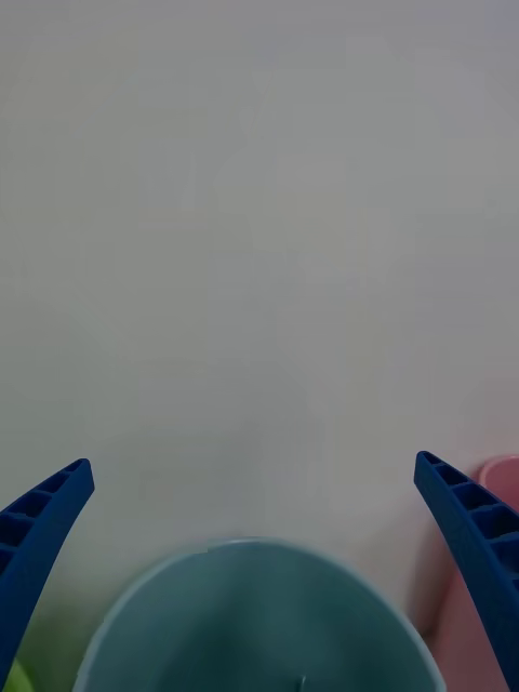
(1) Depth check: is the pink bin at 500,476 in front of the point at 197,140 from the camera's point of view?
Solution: No
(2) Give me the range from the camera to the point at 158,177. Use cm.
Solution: It's roughly 21.6 centimetres from the lens.
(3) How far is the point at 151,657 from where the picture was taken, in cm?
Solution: The depth is 23.8 centimetres.
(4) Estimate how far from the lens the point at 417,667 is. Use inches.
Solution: Roughly 8.2 inches.
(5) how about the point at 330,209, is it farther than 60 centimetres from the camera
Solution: No
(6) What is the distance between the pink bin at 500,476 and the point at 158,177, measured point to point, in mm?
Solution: Best guess: 369 millimetres.
